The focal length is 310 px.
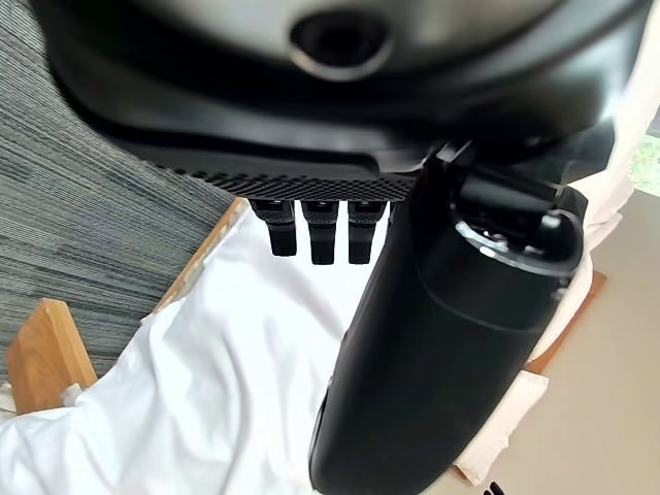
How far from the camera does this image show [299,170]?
6.6 centimetres

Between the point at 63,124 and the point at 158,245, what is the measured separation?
0.35 metres

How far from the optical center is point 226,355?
1.219 ft

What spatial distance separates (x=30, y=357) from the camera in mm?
631

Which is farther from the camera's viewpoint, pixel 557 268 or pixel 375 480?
pixel 375 480

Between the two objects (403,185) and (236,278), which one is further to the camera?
(236,278)

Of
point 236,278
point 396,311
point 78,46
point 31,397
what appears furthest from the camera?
point 31,397

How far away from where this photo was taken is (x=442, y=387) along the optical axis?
6.4cm

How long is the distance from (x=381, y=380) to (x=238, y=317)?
33.4cm

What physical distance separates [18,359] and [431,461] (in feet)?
3.04

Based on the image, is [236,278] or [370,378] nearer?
[370,378]

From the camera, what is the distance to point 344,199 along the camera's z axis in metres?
0.09

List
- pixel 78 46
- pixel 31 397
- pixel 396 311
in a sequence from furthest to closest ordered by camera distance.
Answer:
1. pixel 31 397
2. pixel 396 311
3. pixel 78 46

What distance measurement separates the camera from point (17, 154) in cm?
59.0

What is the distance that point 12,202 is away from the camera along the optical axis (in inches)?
24.46

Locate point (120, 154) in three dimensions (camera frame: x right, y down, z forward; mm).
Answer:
(-511, -239, 709)

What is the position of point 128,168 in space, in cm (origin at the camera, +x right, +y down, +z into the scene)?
(-51.1, -21.4, 73.6)

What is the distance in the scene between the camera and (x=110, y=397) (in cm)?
38.6

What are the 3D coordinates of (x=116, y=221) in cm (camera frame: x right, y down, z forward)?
(-56.9, -9.5, 77.5)

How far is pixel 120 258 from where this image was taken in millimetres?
828

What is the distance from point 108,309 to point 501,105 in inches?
42.92

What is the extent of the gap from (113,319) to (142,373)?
0.66 m
